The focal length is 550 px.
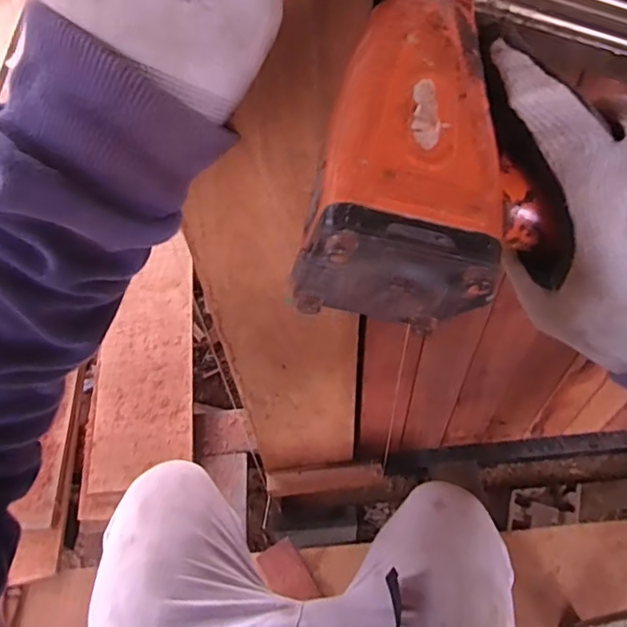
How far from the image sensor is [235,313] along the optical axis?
0.499 metres

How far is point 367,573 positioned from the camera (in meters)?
0.663

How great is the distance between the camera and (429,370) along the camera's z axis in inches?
26.23

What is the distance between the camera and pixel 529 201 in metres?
0.185

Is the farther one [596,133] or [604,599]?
[604,599]

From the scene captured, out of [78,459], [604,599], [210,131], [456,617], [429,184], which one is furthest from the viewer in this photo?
[78,459]

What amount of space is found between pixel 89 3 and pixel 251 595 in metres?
0.583

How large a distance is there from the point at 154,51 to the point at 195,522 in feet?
1.860

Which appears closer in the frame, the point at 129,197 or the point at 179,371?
the point at 129,197

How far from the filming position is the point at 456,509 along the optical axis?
696mm

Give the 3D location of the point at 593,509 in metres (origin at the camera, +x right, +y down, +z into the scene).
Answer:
(0.807, 0.563, 1.581)

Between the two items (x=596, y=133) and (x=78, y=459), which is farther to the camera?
(x=78, y=459)

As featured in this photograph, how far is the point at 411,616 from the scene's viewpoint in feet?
1.937

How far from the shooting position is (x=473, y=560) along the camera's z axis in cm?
63.6

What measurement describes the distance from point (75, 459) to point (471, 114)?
1.025 metres

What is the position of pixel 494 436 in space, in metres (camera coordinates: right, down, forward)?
(0.286, 0.194, 0.867)

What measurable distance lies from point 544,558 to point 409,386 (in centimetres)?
43.4

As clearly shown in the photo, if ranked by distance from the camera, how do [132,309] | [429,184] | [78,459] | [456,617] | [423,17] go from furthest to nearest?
[132,309] → [78,459] → [456,617] → [423,17] → [429,184]

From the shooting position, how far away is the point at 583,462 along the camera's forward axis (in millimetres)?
1045

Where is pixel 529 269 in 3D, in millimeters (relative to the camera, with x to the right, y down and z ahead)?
(82, -16, 208)

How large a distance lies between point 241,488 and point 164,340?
0.342 m

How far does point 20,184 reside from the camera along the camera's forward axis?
18.5cm

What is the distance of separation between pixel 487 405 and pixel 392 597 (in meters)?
0.298
